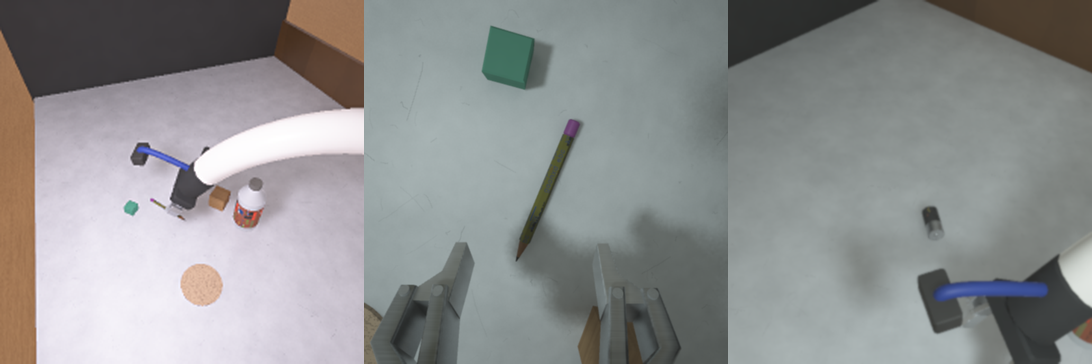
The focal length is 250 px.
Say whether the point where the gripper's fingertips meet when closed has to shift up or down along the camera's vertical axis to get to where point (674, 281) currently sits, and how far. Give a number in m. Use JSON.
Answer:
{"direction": "down", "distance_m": 0.052}

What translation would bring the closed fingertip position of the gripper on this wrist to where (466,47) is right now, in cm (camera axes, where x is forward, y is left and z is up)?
(4.3, 5.0, 13.7)

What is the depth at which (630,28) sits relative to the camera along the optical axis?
0.186 meters

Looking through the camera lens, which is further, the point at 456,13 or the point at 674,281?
the point at 674,281

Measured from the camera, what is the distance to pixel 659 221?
0.710ft

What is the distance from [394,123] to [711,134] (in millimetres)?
250

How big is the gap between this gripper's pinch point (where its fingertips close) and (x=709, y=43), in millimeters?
206

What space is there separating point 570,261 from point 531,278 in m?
0.037

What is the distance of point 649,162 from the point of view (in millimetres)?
206

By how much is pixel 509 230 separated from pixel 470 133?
8.4cm

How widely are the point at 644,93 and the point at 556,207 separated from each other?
4.50 inches

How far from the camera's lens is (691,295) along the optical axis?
23.2 centimetres

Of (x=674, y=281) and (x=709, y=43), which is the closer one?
(x=709, y=43)

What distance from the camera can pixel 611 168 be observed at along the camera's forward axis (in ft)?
0.672

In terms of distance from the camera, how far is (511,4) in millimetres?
178

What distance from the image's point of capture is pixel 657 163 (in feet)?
0.678

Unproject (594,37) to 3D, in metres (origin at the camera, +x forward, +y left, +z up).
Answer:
(0.186, -0.036, 0.108)

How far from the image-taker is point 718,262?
0.748 feet

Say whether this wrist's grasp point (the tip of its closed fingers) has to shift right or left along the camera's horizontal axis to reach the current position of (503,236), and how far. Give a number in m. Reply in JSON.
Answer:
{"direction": "left", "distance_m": 0.028}

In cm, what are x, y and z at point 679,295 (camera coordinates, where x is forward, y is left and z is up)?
(23.1, -12.4, -10.5)

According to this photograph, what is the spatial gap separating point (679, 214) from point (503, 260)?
157 millimetres

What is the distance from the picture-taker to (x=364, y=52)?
17.6 cm

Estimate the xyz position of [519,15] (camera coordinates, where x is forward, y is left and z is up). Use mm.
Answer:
(179, 19, 120)

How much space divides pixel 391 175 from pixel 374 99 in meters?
0.057
